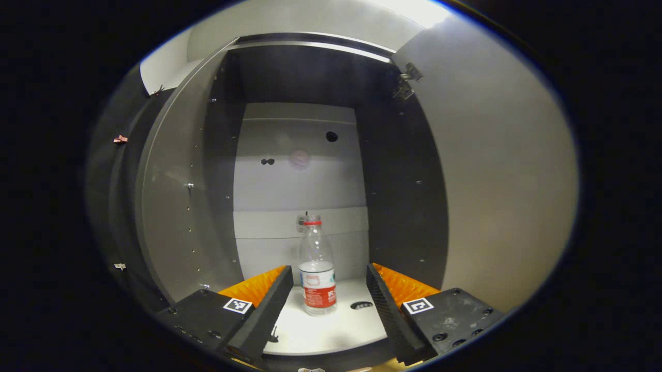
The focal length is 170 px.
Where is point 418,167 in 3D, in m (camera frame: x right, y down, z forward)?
(0.157, -0.042, 0.262)

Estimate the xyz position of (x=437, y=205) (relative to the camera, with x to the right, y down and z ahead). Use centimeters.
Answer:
(16.9, 3.1, 22.1)

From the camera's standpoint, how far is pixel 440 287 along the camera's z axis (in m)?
0.179

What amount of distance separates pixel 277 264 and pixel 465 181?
0.438 m

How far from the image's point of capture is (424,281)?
225 millimetres

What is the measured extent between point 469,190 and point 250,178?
45.5cm

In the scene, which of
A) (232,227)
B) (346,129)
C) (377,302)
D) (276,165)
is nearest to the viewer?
(377,302)

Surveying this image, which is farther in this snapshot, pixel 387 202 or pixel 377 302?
pixel 387 202

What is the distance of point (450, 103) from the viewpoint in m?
0.161

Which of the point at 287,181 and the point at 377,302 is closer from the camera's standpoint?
the point at 377,302

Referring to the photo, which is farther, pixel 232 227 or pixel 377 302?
pixel 232 227

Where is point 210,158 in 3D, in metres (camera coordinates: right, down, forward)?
(-0.212, -0.059, 0.233)

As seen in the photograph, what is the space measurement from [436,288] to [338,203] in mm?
337

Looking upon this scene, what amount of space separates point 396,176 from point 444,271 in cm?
23.3

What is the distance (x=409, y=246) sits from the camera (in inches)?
11.20

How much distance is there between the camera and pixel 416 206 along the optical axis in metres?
0.273

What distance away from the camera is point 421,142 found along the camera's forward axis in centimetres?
24.6

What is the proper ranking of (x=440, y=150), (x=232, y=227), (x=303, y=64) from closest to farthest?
(x=440, y=150) → (x=303, y=64) → (x=232, y=227)

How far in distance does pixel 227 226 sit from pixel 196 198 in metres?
0.150

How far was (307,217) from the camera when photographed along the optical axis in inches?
11.04

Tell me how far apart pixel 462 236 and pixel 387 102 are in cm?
34.8

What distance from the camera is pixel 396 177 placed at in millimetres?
330

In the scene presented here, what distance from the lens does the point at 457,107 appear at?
152 millimetres
